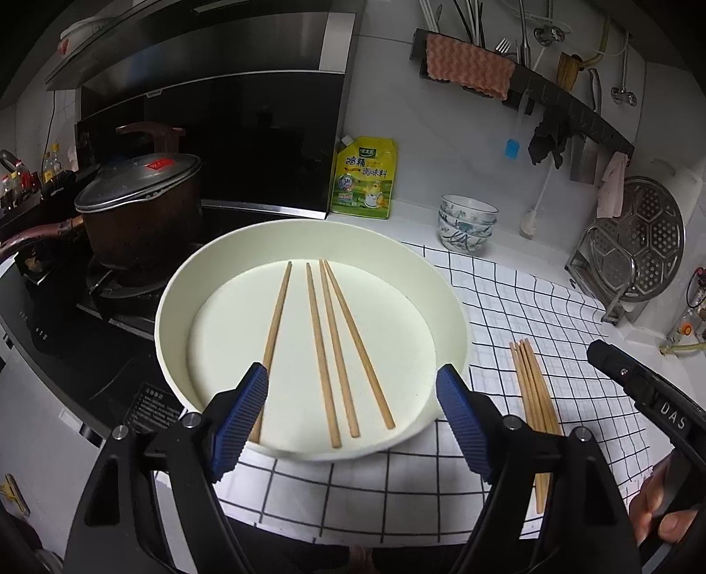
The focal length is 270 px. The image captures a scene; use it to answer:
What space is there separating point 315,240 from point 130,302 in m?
0.26

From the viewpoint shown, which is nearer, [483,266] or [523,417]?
[523,417]

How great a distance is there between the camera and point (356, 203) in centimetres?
55.5

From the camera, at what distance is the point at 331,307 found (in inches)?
12.03

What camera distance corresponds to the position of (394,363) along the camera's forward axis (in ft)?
0.87

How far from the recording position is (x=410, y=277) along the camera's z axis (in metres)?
0.33

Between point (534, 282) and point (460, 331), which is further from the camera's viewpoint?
point (534, 282)

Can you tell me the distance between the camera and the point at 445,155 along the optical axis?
502 mm

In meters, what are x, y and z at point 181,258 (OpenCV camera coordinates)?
(-0.227, -0.051, 0.305)

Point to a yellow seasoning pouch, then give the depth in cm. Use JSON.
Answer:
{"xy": [364, 176], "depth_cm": 53.3}

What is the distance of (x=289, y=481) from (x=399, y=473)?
9.4cm

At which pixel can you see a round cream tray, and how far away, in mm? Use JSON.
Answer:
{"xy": [178, 286], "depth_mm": 228}

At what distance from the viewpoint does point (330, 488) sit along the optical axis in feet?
0.59

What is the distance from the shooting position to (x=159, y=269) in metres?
0.28

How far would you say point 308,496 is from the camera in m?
0.17

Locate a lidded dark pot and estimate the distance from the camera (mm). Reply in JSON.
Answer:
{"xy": [136, 207], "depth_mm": 211}

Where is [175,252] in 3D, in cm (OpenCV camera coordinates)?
(-22.7, -5.6, 29.1)

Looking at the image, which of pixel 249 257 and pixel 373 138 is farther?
pixel 373 138

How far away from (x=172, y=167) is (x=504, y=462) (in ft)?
1.24

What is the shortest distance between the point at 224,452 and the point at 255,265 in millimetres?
301
